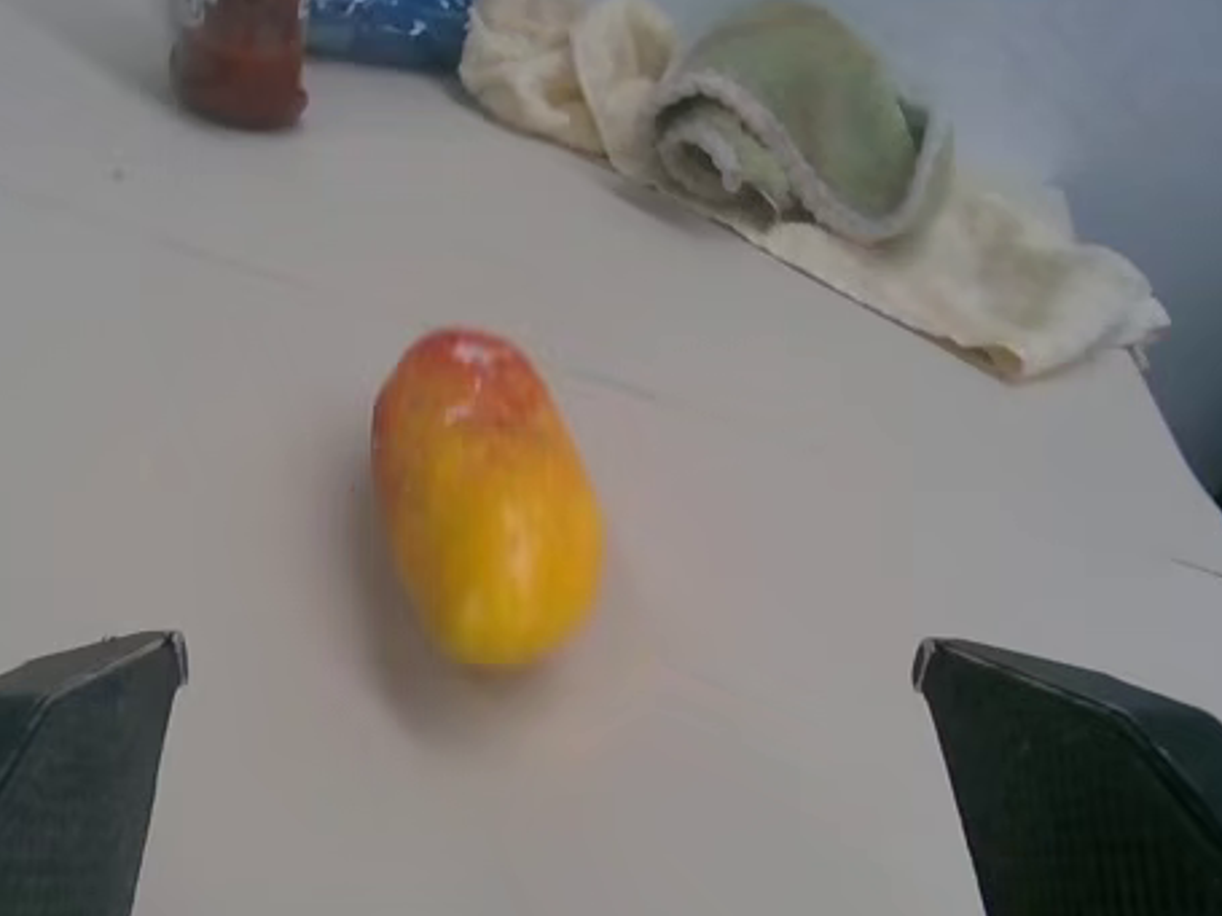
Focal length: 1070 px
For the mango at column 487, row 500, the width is 49 millimetres.
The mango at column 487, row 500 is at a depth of 240 millimetres.
